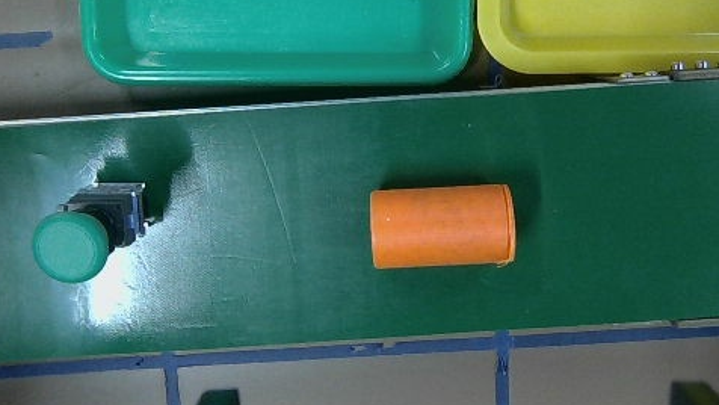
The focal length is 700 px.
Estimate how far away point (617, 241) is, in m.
0.430
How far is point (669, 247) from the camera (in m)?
0.429
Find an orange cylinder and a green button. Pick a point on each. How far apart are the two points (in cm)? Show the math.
Orange cylinder: pixel (453, 224), depth: about 39.8 cm
Green button: pixel (71, 247), depth: about 36.8 cm
Gap in the image plane: about 20.3 cm
Depth gap = 39.8 - 36.8 = 3.0 cm
Straight-line distance = sqrt(gap in the image plane^2 + depth gap^2) = sqrt(20.3^2 + 3.0^2) = 20.5 cm
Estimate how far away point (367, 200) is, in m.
0.427
